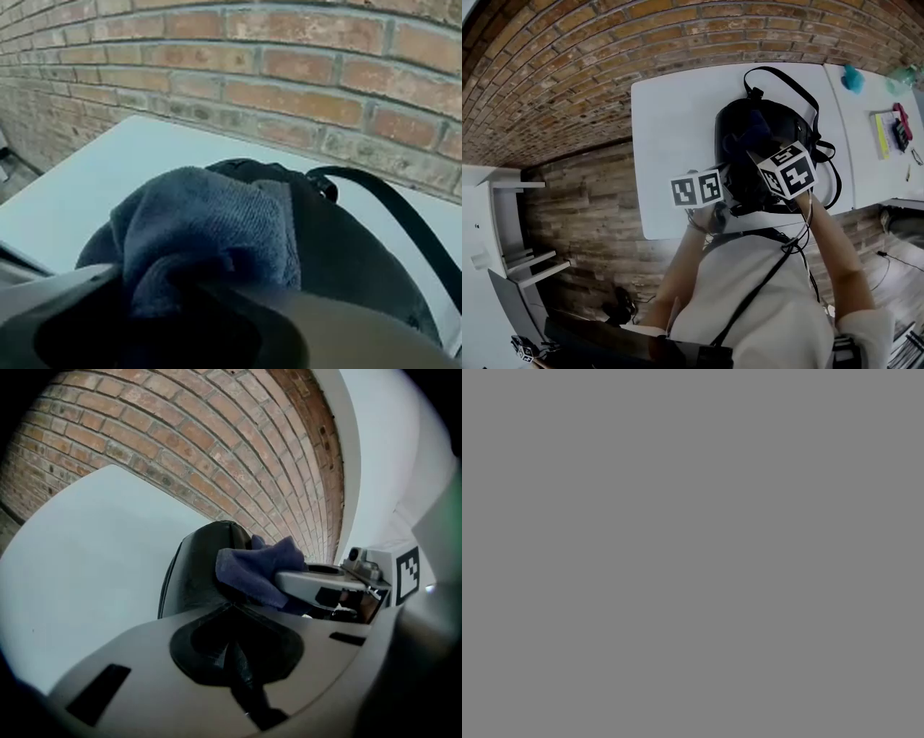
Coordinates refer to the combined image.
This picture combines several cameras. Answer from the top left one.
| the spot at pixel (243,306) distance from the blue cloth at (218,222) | 4cm |
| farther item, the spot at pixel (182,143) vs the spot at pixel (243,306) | the spot at pixel (182,143) |
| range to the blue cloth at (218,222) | 10cm |
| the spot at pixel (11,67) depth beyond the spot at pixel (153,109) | 14cm |
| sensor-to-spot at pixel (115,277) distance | 9cm |
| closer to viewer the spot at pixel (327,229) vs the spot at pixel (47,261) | the spot at pixel (327,229) |
